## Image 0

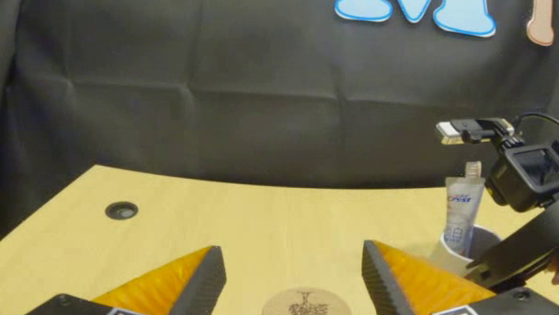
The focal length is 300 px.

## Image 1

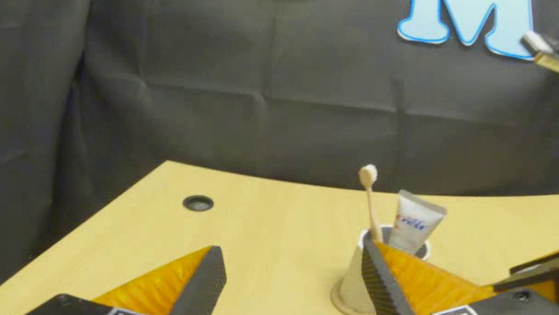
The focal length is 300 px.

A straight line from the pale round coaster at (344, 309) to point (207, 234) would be 24.7 cm long.
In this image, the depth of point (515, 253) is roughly 39.2 cm.
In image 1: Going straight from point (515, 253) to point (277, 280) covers 43.8 cm.
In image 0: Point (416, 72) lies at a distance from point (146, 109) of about 64.6 cm.
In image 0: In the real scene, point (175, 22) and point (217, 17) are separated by 10.0 cm, point to point.
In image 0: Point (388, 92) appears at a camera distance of 62.1 cm.
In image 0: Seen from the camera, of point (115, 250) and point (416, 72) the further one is point (416, 72).
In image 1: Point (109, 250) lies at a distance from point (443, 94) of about 77.7 cm.
